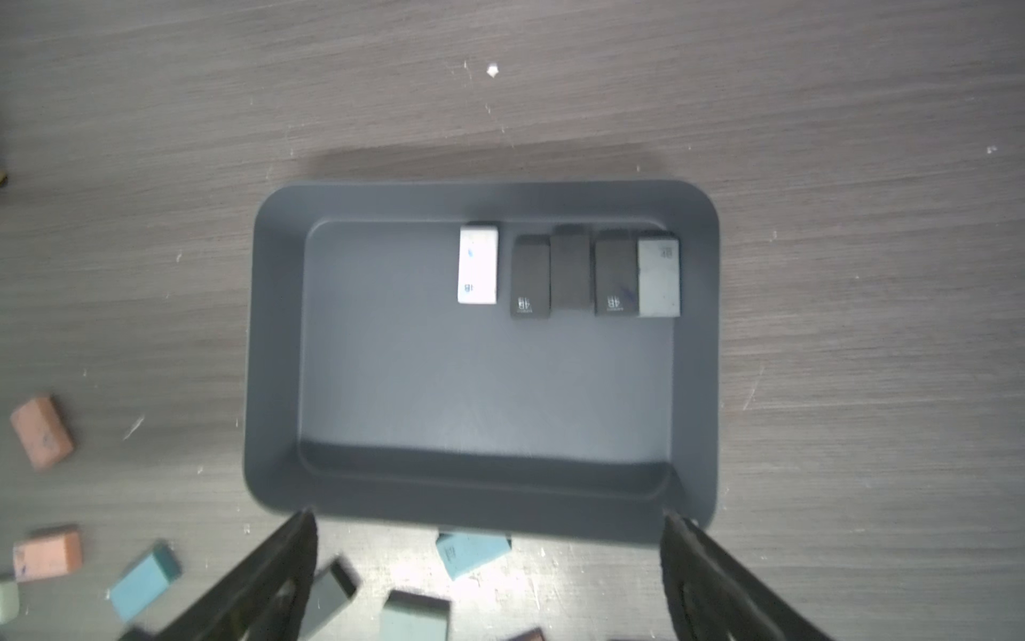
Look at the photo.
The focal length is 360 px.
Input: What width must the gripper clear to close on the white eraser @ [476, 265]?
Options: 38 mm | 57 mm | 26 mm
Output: 26 mm
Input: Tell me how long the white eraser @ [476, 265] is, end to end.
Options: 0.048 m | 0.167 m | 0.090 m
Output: 0.048 m
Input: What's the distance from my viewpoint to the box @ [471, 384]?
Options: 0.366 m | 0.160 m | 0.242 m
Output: 0.242 m
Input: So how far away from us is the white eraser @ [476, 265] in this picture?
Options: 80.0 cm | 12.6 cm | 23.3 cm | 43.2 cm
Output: 23.3 cm
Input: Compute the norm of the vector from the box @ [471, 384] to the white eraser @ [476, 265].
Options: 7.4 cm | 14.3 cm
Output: 7.4 cm
